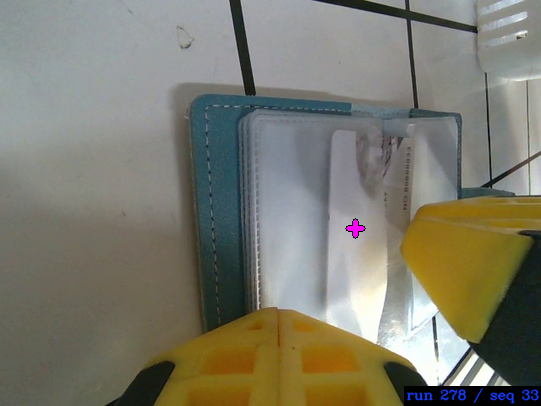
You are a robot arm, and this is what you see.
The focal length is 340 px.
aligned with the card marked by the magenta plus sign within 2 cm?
Nope
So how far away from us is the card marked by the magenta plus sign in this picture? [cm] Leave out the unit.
11.4
